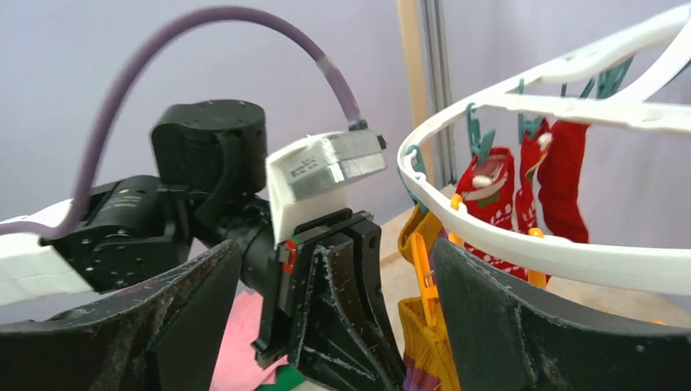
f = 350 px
camera to the orange clip at [430, 313] distance pls Answer: 19.4 centimeters from the camera.
Relative to the gripper, how far over to the left or right is the orange clip at [430, 313]? Answer: About 5.1 centimeters right.
